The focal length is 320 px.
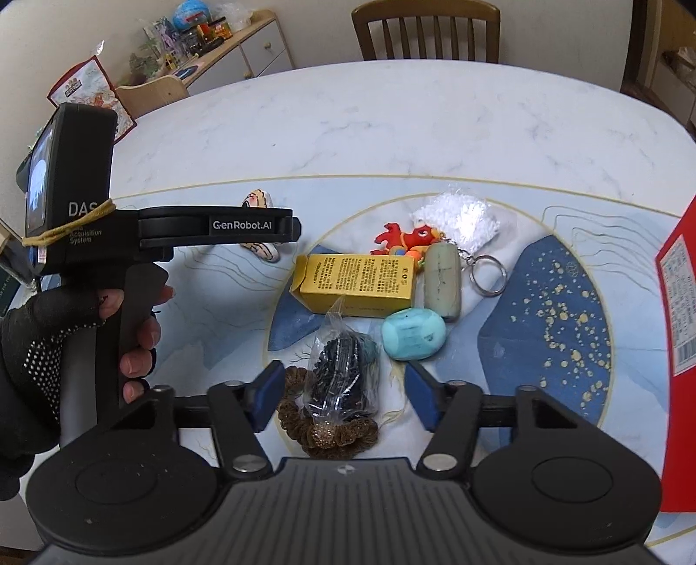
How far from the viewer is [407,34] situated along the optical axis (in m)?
0.792

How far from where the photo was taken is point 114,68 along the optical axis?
56.5 cm

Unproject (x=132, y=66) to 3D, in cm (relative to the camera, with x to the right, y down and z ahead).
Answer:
(-60.6, -64.1, 61.2)

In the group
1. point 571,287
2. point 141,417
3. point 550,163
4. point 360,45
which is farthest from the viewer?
point 360,45

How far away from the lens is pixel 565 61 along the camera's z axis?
73.1cm

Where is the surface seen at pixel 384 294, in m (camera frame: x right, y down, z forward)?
(0.023, 0.002, 0.192)

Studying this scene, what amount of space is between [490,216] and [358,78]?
330 millimetres

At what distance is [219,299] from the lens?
10.08 inches

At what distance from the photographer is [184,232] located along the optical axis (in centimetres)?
14.1

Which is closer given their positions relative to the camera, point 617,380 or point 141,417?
point 141,417

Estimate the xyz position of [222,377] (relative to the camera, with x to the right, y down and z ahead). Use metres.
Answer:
(-0.090, 0.064, 0.220)

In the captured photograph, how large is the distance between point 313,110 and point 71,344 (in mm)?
388

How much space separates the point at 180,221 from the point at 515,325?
8.11 inches

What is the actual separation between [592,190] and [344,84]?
0.361m

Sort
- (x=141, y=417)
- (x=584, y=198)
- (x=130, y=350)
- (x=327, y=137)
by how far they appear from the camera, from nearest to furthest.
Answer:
1. (x=141, y=417)
2. (x=130, y=350)
3. (x=584, y=198)
4. (x=327, y=137)

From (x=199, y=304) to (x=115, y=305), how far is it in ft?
0.416

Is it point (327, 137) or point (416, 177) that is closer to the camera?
point (416, 177)

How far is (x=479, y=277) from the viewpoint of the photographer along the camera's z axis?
21.6 centimetres

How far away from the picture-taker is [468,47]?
761 mm

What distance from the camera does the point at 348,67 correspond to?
1.455 ft

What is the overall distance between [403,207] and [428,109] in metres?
0.169

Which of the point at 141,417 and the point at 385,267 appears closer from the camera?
the point at 141,417

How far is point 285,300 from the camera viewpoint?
24.2 centimetres
